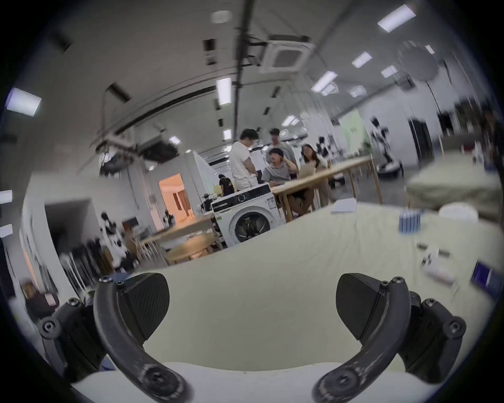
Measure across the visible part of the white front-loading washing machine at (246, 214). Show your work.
Real size ≈ 57.3 cm
Opposite edges: (218, 224), (276, 204)
Size in the image = √((276 − 218)² + (224 − 204)²) = 61 px
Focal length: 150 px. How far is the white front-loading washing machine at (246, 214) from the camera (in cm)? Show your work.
Depth = focal length × real size ÷ size in the image = 150 × 57.3 ÷ 61 = 140.9 cm
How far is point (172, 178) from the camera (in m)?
5.809
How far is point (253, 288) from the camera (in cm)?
43.8
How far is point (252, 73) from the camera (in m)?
4.337
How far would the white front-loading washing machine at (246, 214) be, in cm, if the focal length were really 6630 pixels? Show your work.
Depth = focal length × real size ÷ size in the image = 6630 × 57.3 ÷ 61 = 6227.9 cm
